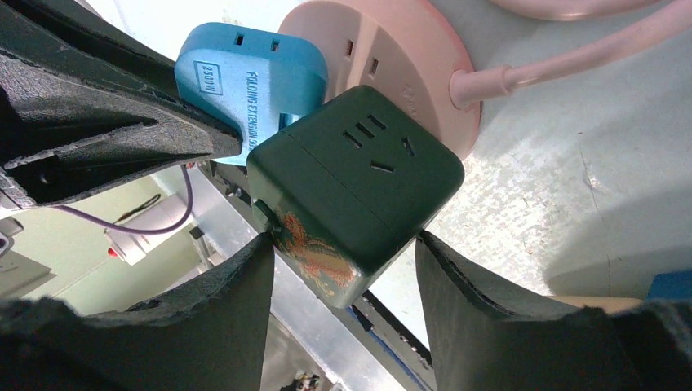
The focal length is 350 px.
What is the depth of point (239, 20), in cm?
22.4
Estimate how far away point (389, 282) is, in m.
0.298
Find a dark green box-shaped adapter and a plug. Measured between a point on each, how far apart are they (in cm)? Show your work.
Dark green box-shaped adapter: pixel (354, 175), depth ~ 11.9 cm
Plug: pixel (390, 45), depth ~ 12.9 cm
Offset in the image plane ~ 5.1 cm
Depth offset = 12.9 - 11.9 = 1.0 cm
Straight-line distance = sqrt(offset in the image plane**2 + depth offset**2) = sqrt(5.1**2 + 1.0**2) = 5.2 cm
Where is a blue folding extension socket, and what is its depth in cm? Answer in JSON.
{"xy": [250, 72], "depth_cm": 13.8}
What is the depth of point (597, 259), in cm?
14.6
